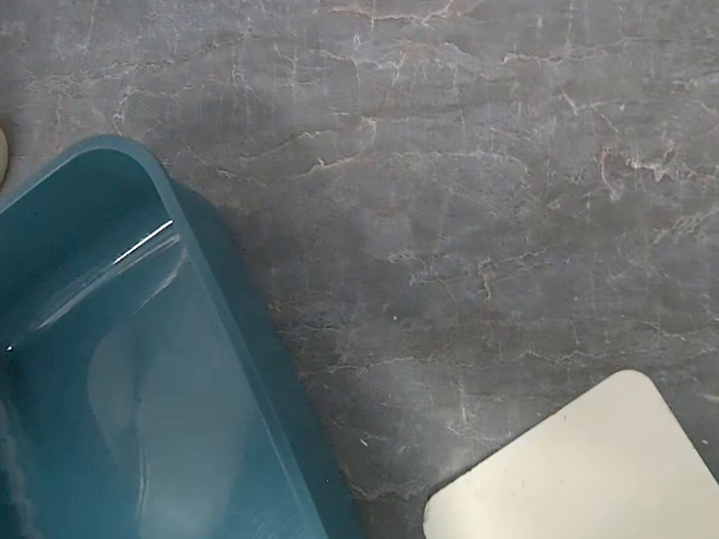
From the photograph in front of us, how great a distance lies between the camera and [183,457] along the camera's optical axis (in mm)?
389

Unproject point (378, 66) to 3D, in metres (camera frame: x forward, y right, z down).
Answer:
(0.370, 0.016, -0.116)

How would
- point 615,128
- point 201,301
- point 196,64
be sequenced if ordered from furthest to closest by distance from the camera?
point 196,64, point 201,301, point 615,128

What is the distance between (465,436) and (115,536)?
24.8 cm

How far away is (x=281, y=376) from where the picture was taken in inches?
12.88

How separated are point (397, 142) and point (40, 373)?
0.294 m

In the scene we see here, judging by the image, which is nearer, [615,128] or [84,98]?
[615,128]

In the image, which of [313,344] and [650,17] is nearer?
[650,17]

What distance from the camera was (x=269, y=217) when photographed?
0.389 metres

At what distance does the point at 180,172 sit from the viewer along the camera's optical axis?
0.426 meters

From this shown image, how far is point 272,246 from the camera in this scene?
385 millimetres

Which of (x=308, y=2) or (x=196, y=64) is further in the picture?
(x=196, y=64)

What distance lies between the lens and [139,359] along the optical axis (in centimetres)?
41.3

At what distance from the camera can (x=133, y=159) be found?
346 mm

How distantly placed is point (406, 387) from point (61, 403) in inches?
9.88

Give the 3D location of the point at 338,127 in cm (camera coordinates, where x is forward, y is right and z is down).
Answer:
(37.6, -0.9, -8.1)

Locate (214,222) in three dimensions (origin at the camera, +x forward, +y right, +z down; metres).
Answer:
(0.370, -0.082, -0.024)

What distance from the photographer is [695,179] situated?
275 millimetres

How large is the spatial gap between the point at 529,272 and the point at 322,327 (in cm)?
13.2

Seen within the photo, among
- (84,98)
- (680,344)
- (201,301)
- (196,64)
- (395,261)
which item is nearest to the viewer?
(680,344)

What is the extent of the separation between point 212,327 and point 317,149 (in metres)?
0.125

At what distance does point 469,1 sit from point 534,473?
10.31 inches

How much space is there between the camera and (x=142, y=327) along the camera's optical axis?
1.363 feet
